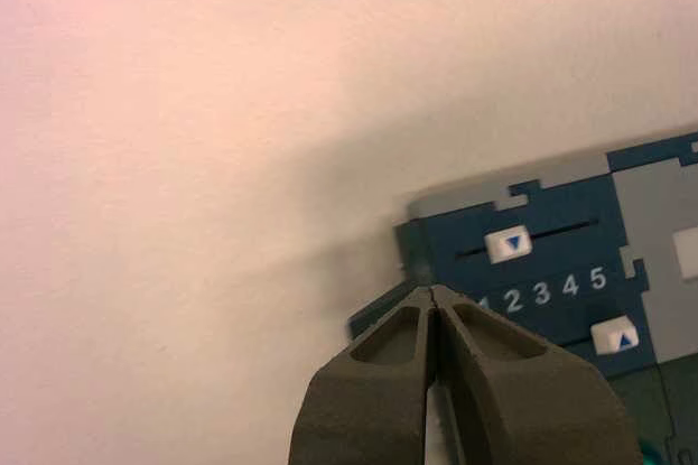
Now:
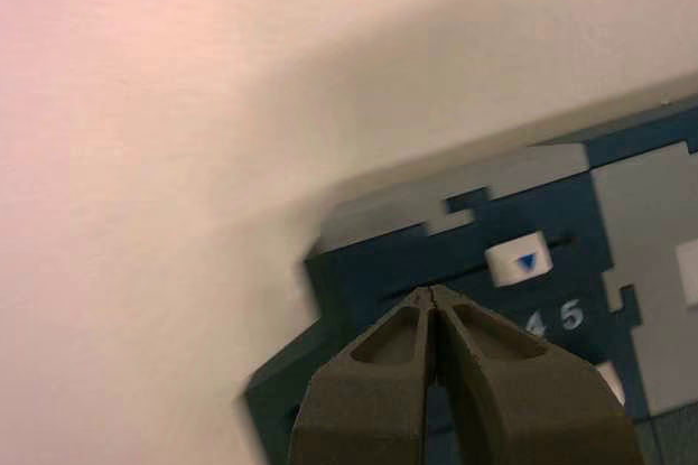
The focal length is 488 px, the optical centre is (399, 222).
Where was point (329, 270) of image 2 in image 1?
[425, 231]
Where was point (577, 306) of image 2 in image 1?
[602, 272]
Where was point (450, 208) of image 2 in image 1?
[511, 193]
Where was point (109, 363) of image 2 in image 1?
[210, 326]
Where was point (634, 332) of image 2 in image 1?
[644, 295]
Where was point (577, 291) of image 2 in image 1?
[602, 260]
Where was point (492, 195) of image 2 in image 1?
[543, 185]
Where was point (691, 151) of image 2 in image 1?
[682, 165]
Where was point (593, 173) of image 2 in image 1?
[613, 175]
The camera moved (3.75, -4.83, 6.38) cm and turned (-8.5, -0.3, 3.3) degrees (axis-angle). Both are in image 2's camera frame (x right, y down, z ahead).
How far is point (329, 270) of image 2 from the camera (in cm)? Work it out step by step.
Same point in image 1: (425, 231)
Lens distortion: small
Corrected for the turn = (425, 231) rotated by (8.5, 0.3, -3.3) degrees = (426, 157)
Parallax in y = 157 − 270 = -113 px
Pixels from centre = 157 − 222 = -65 px
Depth = (focal length × move down − pixels from centre × move ahead) ÷ parallax = (488 × (-4.83) − (-65) × 6.38) ÷ (-113) = (-2357.04 − (-414.7)) ÷ (-113) = -1942.34 ÷ (-113) = 17.2 cm
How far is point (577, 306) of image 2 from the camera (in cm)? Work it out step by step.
Same point in image 1: (602, 272)
Lens distortion: small
Corrected for the turn = (602, 272) rotated by (8.5, 0.3, -3.3) degrees = (605, 188)
Parallax in y = 188 − 306 = -118 px
Pixels from centre = 188 − 222 = -34 px
Depth = (focal length × move down − pixels from centre × move ahead) ÷ parallax = (488 × (-4.83) − (-34) × 6.38) ÷ (-118) = (-2357.04 − (-216.92)) ÷ (-118) = -2140.12 ÷ (-118) = 18.1 cm
